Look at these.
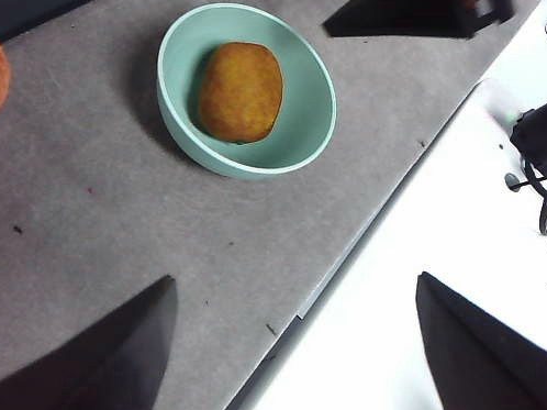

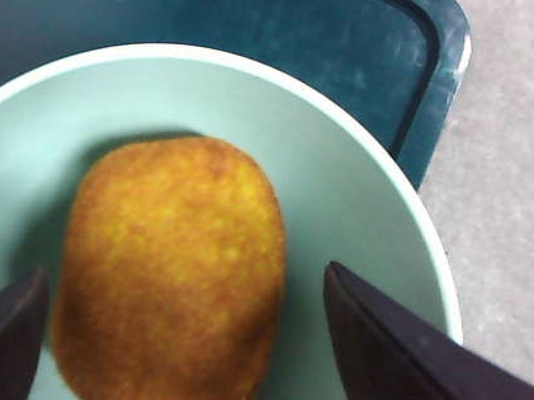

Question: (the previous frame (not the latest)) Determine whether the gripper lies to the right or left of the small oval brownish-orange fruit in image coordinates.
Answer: right

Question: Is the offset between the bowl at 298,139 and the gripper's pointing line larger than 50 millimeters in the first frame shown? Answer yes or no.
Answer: no

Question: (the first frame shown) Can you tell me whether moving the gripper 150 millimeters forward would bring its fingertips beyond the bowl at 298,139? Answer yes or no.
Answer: no

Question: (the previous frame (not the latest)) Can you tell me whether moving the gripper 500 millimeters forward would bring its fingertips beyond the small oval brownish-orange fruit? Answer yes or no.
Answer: yes

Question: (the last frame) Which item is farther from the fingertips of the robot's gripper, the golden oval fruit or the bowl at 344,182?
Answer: the bowl

